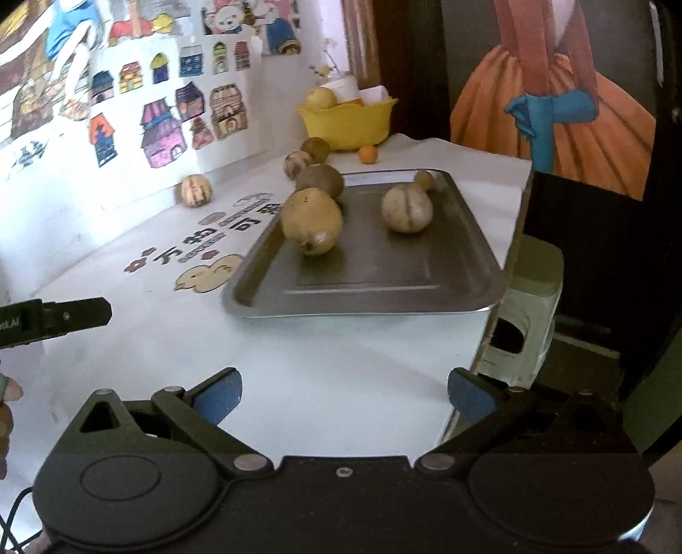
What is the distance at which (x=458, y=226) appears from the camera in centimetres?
28.7

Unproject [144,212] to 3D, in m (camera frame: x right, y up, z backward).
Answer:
(-0.323, 0.132, -0.429)

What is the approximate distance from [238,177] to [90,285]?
34.3cm

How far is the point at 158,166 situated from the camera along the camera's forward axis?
41.7 centimetres

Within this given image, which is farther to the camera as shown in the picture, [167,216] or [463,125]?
[463,125]

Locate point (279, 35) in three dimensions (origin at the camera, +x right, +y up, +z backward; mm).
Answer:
(-138, 551, -500)

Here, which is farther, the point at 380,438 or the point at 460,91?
the point at 460,91

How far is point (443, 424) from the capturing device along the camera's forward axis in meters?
0.14

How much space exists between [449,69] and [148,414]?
3.096 feet

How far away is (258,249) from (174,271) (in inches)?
3.99

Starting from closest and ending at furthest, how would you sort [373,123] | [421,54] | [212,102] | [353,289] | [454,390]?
[454,390] → [353,289] → [212,102] → [373,123] → [421,54]

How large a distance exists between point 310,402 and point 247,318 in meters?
0.07

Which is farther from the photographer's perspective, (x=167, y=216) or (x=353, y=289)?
(x=167, y=216)

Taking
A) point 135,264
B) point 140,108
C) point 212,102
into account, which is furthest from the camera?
point 212,102

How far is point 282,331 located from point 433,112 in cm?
84.4

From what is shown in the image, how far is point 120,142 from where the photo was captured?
1.146ft

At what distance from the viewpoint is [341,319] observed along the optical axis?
0.706 feet

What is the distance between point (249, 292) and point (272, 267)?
41 mm

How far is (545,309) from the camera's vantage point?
63.5 cm

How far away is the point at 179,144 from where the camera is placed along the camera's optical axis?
1.419 ft

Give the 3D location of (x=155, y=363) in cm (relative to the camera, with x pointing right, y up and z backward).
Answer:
(-13.7, -5.0, -19.7)

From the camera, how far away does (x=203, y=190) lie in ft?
1.44

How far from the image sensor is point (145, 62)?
12.42 inches
